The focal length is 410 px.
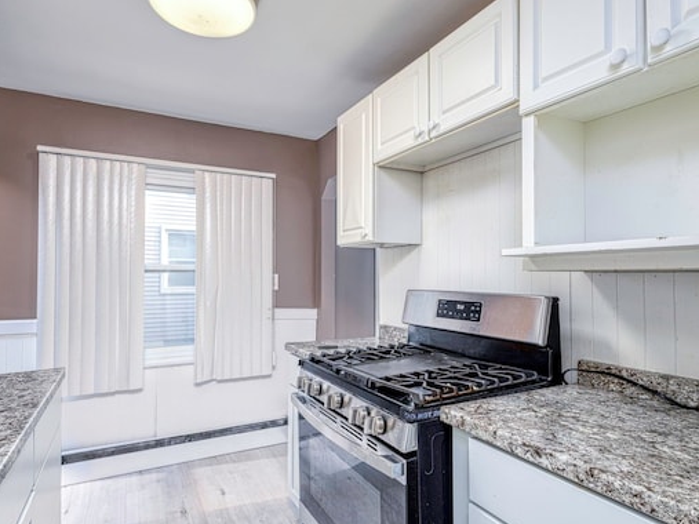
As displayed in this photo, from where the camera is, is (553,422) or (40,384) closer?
(553,422)

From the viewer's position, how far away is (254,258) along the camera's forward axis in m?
3.05

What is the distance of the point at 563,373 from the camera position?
4.94 ft

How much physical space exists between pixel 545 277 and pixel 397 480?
0.95 metres

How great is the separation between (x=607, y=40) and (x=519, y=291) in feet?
3.00

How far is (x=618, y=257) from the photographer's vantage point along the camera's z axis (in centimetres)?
124

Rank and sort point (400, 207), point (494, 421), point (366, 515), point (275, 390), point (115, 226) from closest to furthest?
point (494, 421) → point (366, 515) → point (400, 207) → point (115, 226) → point (275, 390)

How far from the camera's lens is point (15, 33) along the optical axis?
1.85m

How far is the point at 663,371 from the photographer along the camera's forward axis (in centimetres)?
128

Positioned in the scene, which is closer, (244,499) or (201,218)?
(244,499)

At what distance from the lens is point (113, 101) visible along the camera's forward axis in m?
2.59

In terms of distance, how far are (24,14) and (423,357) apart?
2.28m

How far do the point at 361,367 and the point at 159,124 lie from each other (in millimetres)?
2308

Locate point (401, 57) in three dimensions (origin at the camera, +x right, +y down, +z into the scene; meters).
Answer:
(0.26, -1.04, 2.14)

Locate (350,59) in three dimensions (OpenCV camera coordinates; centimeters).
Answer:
(0, -105, 215)

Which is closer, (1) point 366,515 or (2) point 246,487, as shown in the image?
(1) point 366,515

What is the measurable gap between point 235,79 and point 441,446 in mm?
2163

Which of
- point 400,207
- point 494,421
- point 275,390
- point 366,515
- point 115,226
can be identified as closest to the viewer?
point 494,421

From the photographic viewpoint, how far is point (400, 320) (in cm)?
239

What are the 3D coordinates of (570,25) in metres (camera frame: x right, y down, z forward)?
(0.62, -0.67, 1.21)

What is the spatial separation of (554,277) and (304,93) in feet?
5.88

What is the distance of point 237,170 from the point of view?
3.04 metres

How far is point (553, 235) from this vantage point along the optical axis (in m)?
1.36
